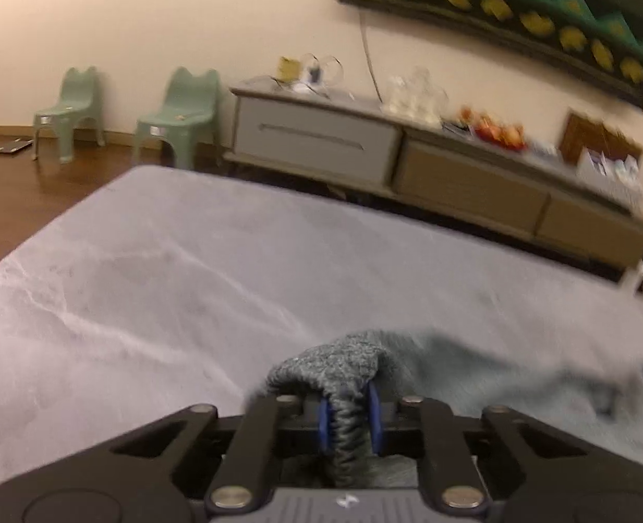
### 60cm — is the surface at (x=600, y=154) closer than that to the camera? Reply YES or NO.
NO

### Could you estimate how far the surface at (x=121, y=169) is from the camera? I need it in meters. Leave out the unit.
1.563

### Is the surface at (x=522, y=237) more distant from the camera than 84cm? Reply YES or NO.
YES

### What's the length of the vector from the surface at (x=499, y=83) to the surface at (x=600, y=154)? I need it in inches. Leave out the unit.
21.4

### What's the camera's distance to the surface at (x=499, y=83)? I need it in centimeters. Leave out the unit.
137.2

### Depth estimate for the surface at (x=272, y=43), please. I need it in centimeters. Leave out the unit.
149.0

